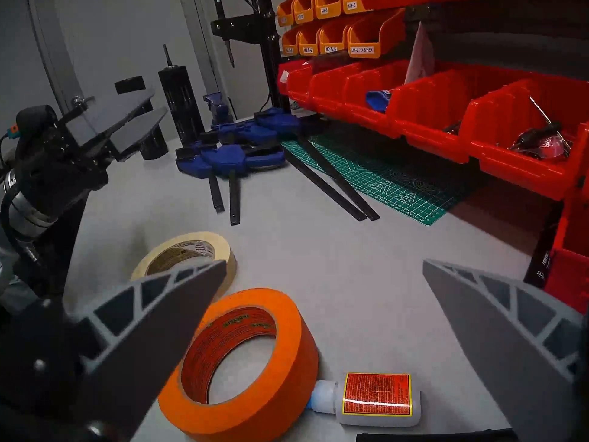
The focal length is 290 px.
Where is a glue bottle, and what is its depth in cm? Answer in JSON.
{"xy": [368, 398], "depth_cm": 17.8}
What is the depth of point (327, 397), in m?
0.188
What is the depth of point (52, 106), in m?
1.686
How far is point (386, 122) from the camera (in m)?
0.367
